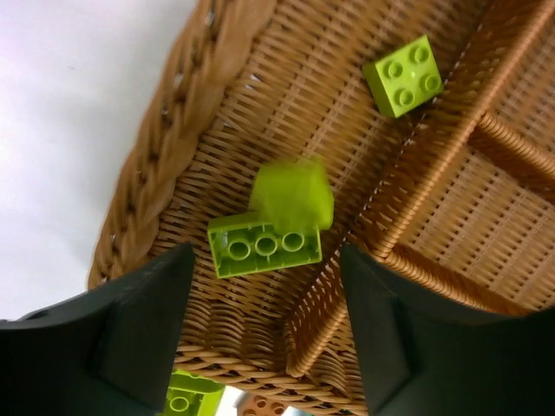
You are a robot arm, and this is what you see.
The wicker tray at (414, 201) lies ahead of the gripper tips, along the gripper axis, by 0.030 meters.
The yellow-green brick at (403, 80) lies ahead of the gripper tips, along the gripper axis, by 0.090 meters.
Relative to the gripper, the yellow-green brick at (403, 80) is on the right.
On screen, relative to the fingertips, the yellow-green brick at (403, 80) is higher.
